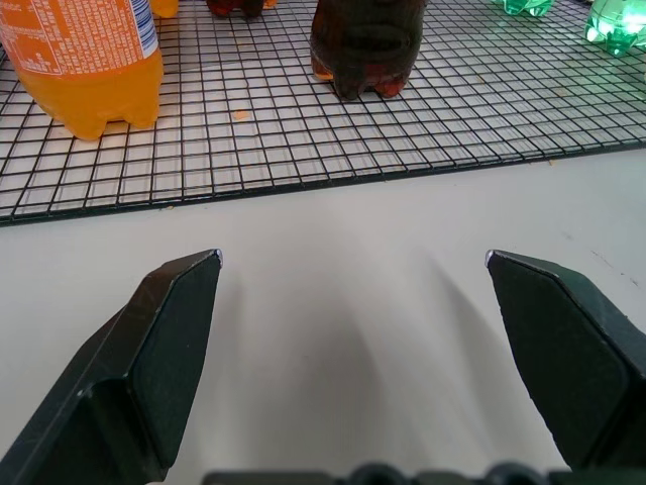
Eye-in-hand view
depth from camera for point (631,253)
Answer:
15.9 centimeters
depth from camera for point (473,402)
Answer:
11.4 centimeters
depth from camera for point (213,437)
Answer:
10.4 centimeters
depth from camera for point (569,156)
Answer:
20.5 centimeters
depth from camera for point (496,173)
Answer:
19.1 centimeters
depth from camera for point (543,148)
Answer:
20.6 centimeters
